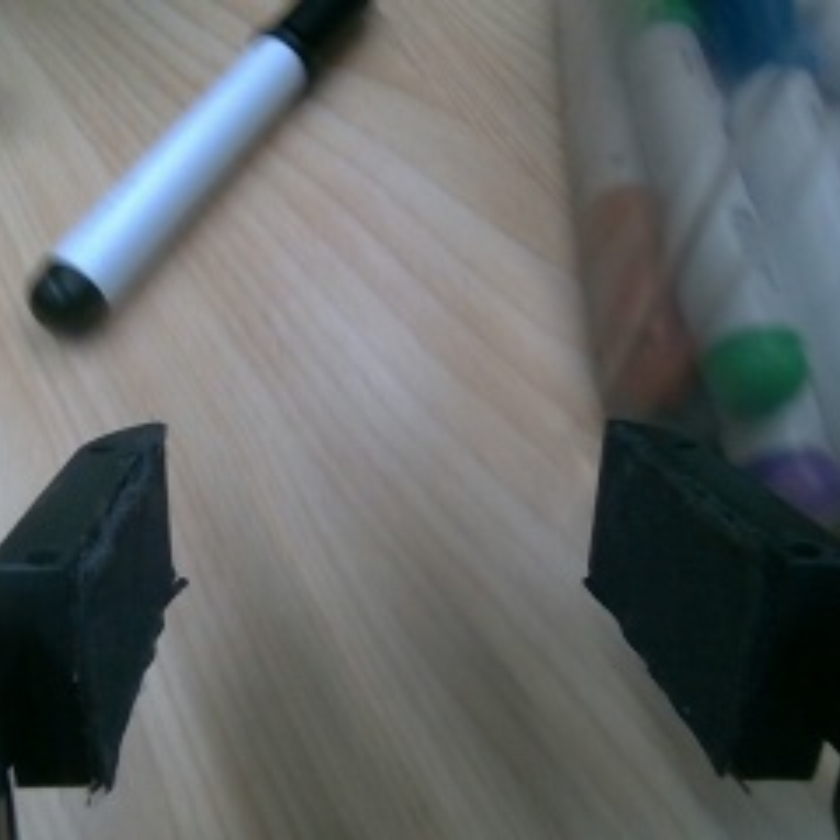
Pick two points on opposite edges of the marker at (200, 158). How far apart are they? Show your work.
Actual size ≈ 1.6 cm
Edge pixels: (171, 131), (225, 181)
Size in the image = √((225 - 171)² + (181 - 131)²) = 74 px
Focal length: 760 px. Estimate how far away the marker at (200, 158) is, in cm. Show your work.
Depth = focal length × actual size / size in the image = 760 × 1.6 / 74 = 16.4 cm
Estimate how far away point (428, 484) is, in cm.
13.8
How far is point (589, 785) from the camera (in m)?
0.113
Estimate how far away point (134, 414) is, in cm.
14.5
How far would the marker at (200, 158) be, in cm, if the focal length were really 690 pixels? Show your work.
Depth = focal length × actual size / size in the image = 690 × 1.6 / 74 = 14.9 cm
